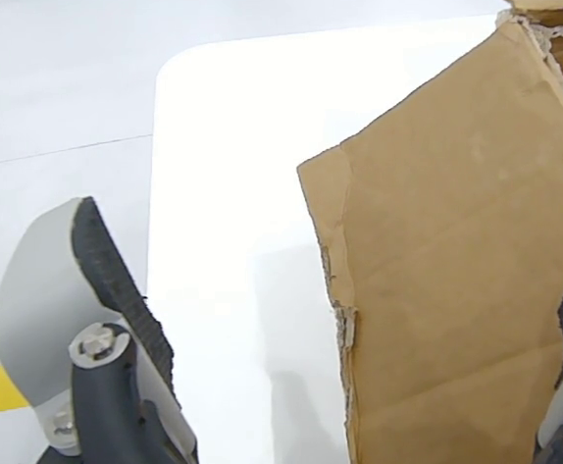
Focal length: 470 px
measured distance the surface at x=76, y=174 to the surface at x=41, y=187 (centimetres) ... 8.9
measured distance the surface at x=451, y=35 to the surface at x=369, y=289 (centimetres) ... 34.5
measured distance the surface at x=59, y=282 to the surface at x=346, y=179 (centimetres) ... 15.2
camera range to the surface at x=76, y=174 (centimetres) ... 127.6
estimated depth of the surface at x=346, y=179 (centimetres) ... 22.3
the surface at x=59, y=282 distance from viewpoint (centimetres) ... 9.4
the surface at x=28, y=164 depth (from camera) (centimetres) ... 131.0
viewer distance to the surface at x=41, y=187 (centimetres) ... 126.2
